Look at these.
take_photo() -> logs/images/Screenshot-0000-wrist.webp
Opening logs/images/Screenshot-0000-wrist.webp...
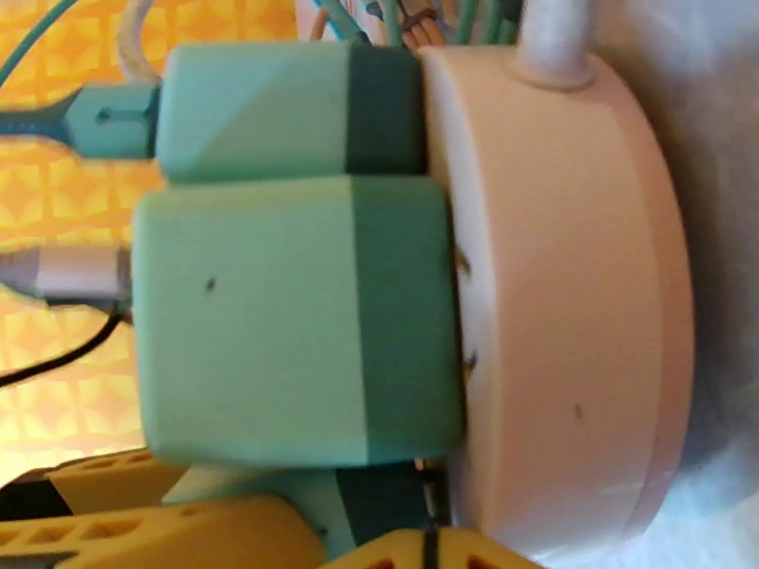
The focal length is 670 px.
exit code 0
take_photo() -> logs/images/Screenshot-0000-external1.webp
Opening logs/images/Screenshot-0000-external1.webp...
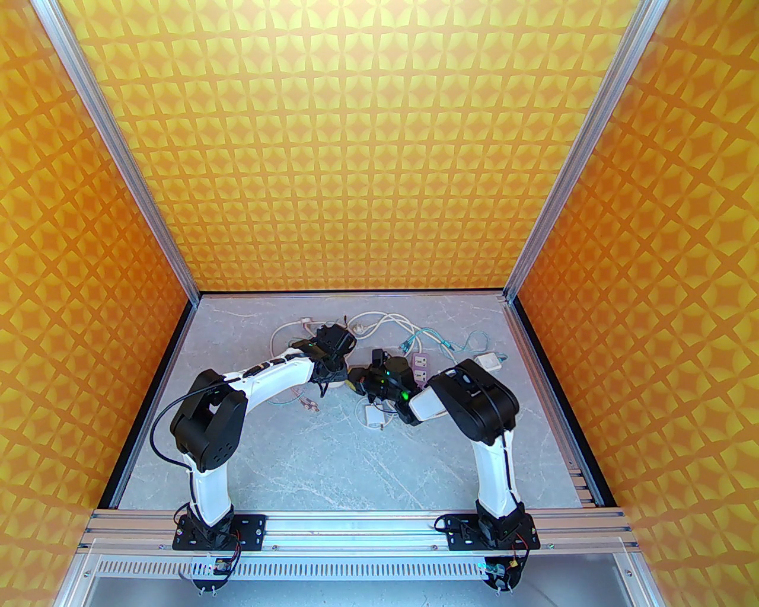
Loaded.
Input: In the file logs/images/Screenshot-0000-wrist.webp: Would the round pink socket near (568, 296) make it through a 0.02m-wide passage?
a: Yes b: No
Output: b: No
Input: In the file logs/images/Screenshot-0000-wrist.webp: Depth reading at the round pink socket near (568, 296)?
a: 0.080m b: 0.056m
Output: a: 0.080m
